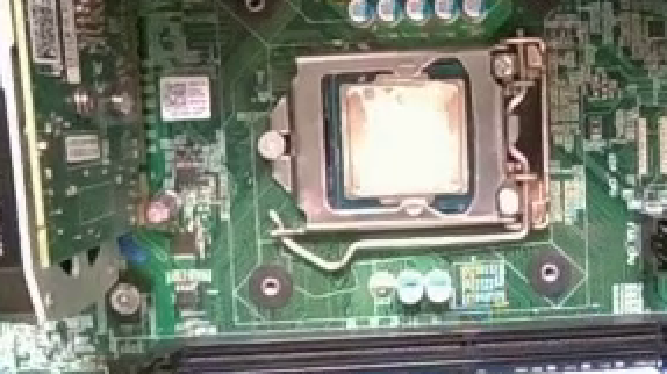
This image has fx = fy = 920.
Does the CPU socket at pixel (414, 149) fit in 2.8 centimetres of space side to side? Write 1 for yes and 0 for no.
0

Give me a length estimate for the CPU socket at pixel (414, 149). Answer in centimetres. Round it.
7 centimetres

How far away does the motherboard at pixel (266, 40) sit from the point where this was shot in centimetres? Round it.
24 centimetres

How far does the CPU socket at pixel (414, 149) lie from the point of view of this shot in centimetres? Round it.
24 centimetres

